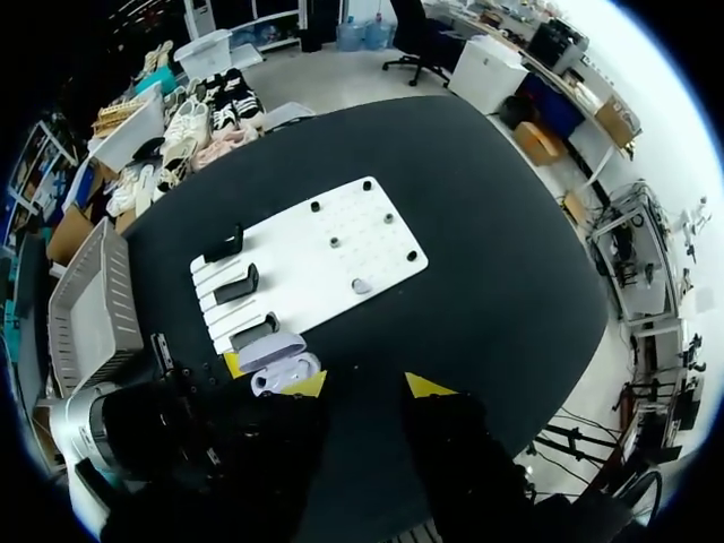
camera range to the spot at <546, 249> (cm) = 35.1
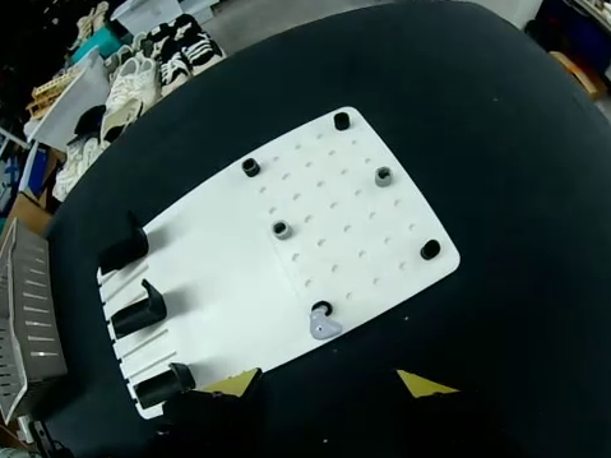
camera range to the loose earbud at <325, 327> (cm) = 13.4
